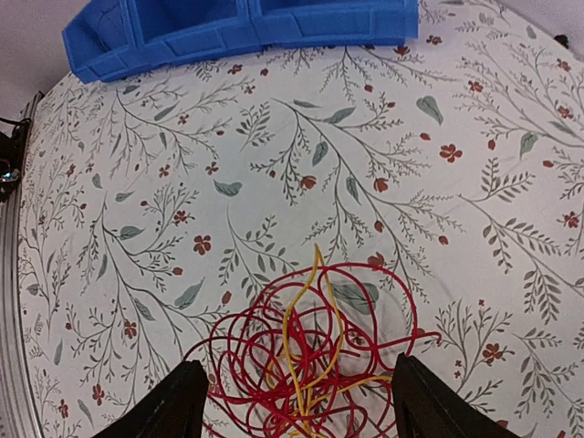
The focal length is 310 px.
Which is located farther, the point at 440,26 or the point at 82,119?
the point at 82,119

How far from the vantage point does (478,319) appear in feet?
0.527

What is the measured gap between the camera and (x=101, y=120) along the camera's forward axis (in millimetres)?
353

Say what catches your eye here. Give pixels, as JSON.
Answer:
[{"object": "thin yellow strand", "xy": [286, 337]}]

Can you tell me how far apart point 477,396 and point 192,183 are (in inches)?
10.48

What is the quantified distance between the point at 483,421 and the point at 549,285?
0.161 m

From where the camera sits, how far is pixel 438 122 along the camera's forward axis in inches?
8.67

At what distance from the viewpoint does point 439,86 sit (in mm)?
234

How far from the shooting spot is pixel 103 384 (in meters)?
0.206

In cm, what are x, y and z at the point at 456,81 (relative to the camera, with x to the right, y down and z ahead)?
(14.4, -12.0, 23.1)

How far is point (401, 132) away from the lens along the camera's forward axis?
8.86 inches

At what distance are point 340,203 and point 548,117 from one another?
0.202 metres

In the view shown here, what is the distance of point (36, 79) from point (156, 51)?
500 millimetres

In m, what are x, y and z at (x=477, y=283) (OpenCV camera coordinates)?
(0.116, 0.042, 0.169)

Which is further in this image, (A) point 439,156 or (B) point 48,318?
(B) point 48,318

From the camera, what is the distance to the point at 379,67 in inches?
10.16

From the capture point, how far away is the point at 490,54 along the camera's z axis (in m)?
0.234

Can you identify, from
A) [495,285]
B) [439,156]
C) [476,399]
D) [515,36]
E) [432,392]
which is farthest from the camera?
[515,36]
